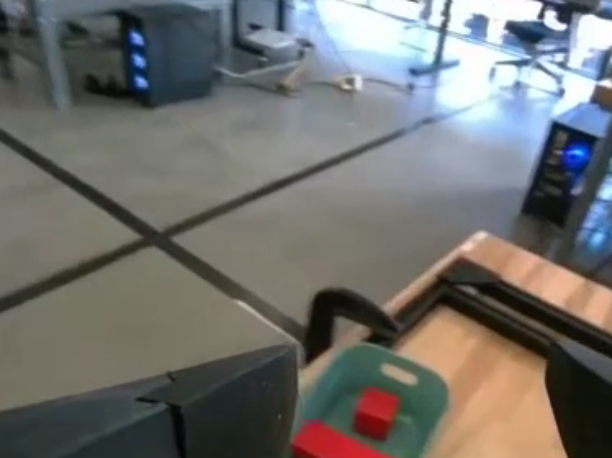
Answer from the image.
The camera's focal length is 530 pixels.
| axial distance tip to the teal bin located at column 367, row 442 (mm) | 283 |
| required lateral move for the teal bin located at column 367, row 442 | left |
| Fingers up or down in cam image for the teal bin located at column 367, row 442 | down |
